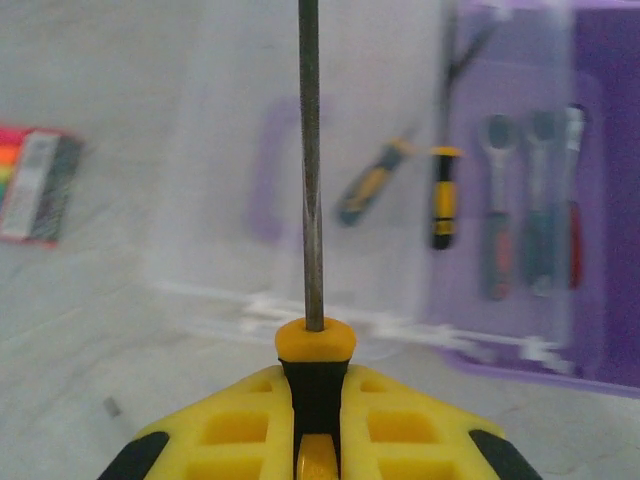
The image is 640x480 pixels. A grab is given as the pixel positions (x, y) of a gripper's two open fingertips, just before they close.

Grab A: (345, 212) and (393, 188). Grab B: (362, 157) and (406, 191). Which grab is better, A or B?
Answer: B

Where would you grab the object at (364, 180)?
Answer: [[345, 179], [391, 212]]

